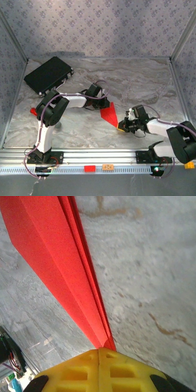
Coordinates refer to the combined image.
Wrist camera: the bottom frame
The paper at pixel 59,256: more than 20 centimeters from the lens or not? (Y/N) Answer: N.
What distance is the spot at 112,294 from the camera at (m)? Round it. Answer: ~0.07 meters.
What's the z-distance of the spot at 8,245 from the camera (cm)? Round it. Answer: ~16 centimeters.
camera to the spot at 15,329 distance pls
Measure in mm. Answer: ~310 millimeters.
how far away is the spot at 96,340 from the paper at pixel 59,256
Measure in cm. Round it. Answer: ~5 centimeters.
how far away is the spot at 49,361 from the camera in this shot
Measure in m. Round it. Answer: ~0.20 meters.
